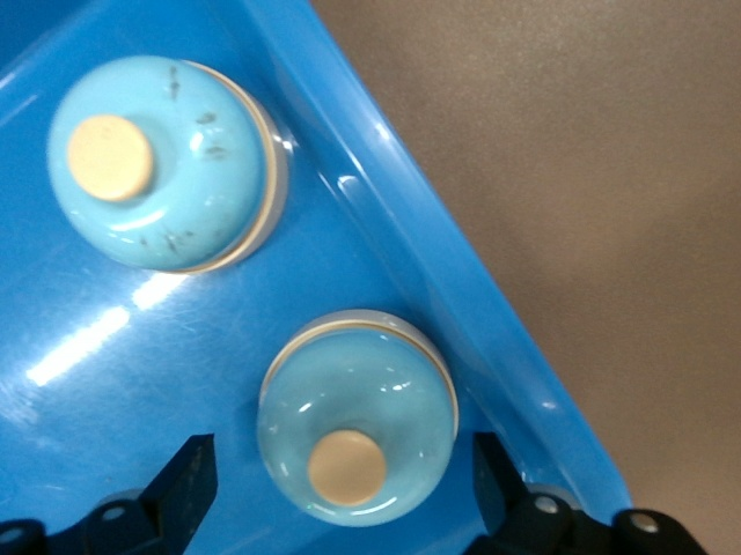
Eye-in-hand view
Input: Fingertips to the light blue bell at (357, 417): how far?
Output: ~60 millimeters
